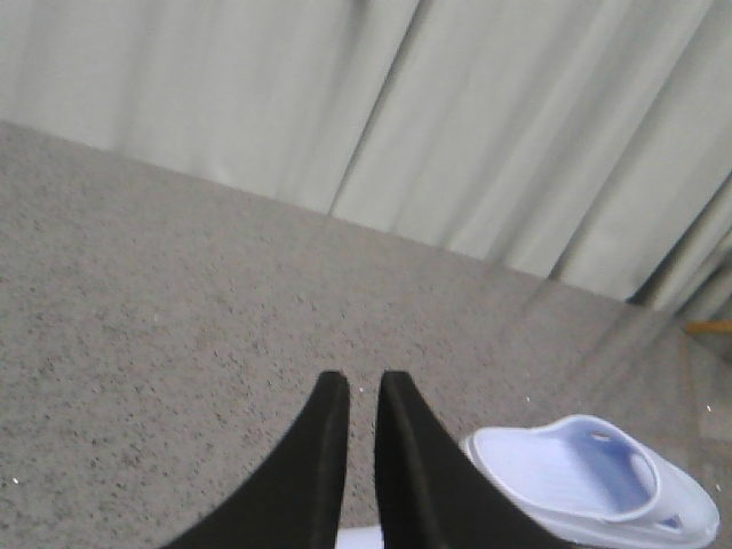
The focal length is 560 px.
Which way to the slipper at <596, 480> from the tool tip, left or right? Answer: Right
From the fingertips, how far forward (along the gripper axis) is the slipper at <596, 480>? Answer: 26 centimeters
Should the arm shift up or down, in the image from its camera, to be aimed at the slipper at <596, 480>? Answer: Down
